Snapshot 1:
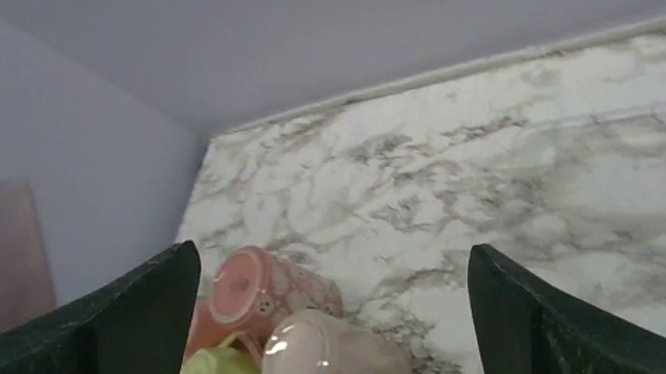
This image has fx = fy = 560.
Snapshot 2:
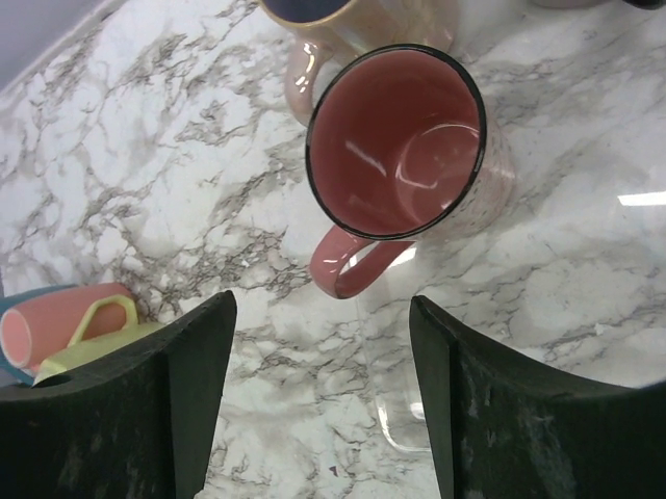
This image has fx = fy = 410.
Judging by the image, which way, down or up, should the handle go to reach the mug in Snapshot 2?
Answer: up
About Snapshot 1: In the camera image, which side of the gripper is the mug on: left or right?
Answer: left
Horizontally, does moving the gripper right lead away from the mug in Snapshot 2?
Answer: No.
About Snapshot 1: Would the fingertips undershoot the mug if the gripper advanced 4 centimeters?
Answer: Yes.
